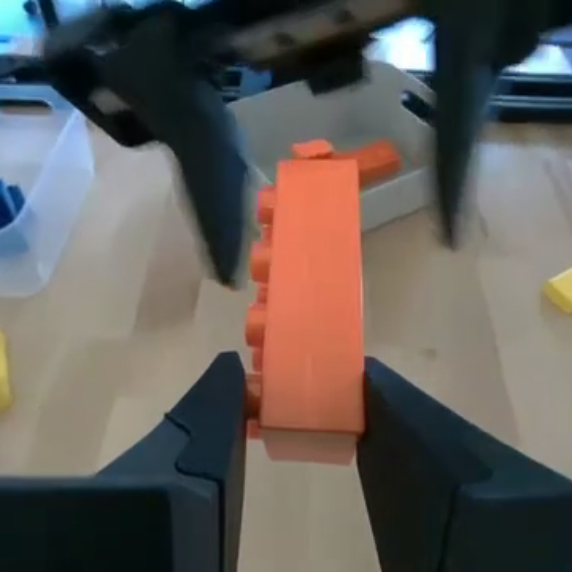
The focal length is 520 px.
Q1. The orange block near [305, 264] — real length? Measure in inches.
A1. ~3 in.

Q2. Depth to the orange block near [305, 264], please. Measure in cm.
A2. ~11 cm.

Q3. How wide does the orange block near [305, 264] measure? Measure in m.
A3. ~0.02 m.

